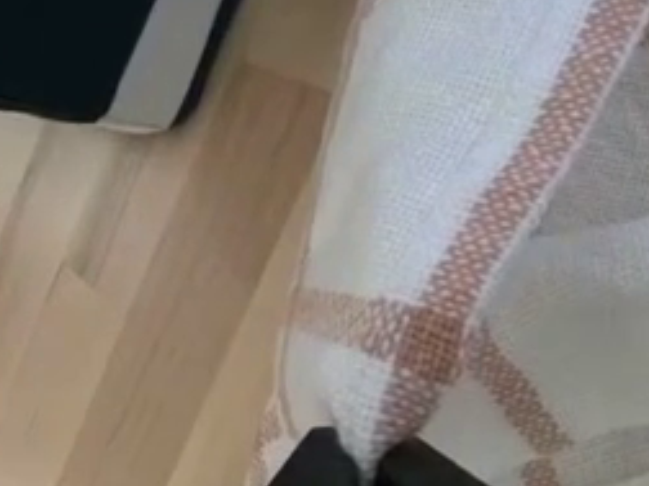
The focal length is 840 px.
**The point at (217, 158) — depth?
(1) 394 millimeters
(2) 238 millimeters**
(2) 238 millimeters

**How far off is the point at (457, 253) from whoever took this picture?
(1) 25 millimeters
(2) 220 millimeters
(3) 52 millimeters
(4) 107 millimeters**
(4) 107 millimeters

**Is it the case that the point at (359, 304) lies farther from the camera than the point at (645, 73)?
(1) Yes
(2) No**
(2) No

